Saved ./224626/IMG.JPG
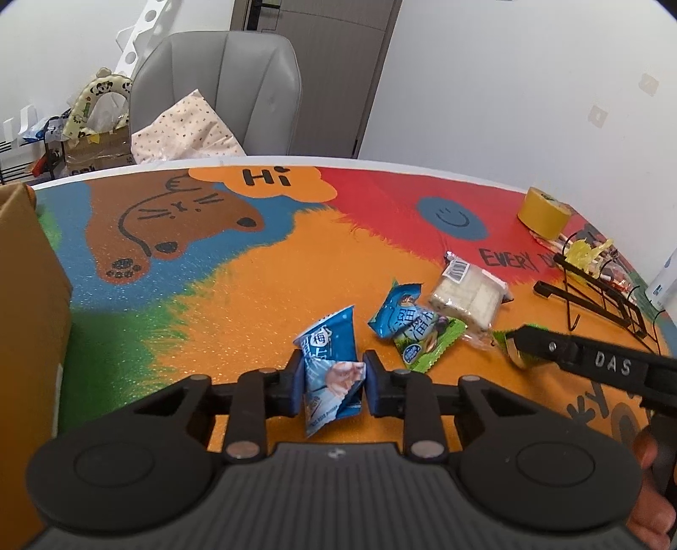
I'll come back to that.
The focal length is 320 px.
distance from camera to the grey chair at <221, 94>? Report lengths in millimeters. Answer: 724
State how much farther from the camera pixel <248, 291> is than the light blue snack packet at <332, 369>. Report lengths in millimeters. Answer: 78
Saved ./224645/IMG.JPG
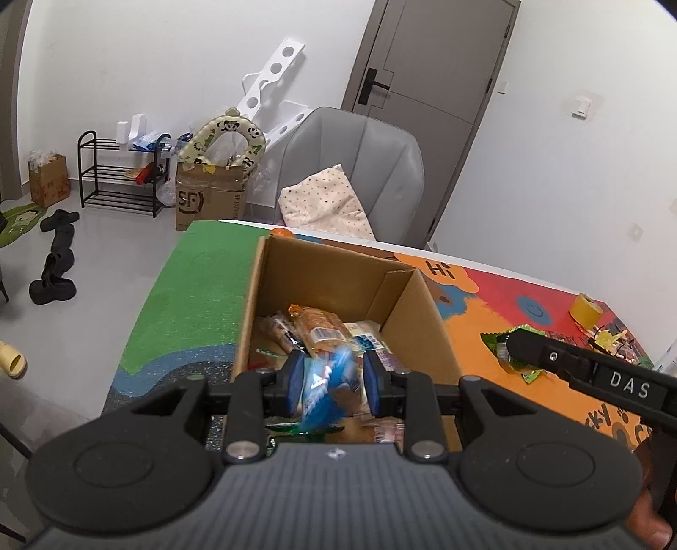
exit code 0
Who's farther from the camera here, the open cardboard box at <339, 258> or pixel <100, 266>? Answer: pixel <100, 266>
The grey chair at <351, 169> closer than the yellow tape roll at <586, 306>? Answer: No
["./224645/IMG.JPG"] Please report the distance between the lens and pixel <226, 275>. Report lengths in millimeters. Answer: 384
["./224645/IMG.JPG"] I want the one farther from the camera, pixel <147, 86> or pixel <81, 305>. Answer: pixel <147, 86>
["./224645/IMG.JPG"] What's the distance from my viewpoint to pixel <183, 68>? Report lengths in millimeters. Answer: 1370
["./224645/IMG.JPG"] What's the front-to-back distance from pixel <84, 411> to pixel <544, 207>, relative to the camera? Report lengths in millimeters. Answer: 420
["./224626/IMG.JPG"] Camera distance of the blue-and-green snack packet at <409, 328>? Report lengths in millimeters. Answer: 189
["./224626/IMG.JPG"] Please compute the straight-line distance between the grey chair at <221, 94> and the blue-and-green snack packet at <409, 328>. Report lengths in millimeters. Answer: 853
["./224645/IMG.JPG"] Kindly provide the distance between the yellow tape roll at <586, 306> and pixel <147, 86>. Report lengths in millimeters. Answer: 2274
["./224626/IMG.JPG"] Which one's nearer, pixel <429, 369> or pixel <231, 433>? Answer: pixel <231, 433>
